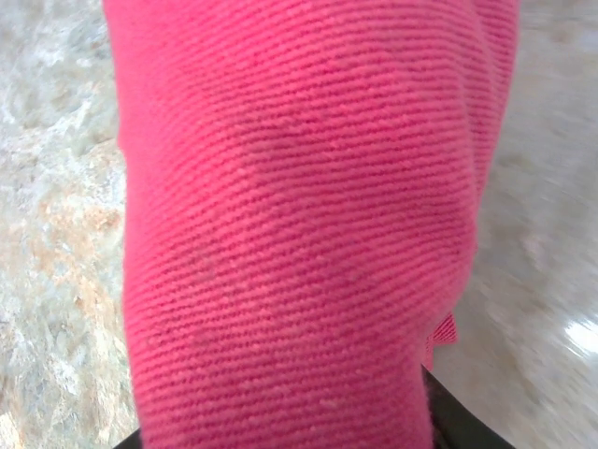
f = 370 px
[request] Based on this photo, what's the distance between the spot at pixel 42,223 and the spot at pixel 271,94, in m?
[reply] Around 0.287 metres.
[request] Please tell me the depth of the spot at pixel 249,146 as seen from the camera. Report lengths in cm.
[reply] Around 5.6 centimetres.
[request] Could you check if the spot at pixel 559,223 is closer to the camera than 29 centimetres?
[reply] Yes.
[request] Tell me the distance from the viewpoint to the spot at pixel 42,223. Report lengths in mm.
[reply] Around 271 millimetres.
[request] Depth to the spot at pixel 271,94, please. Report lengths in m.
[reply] Around 0.057 metres.
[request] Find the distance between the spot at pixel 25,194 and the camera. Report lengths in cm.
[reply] Around 28.4 centimetres.
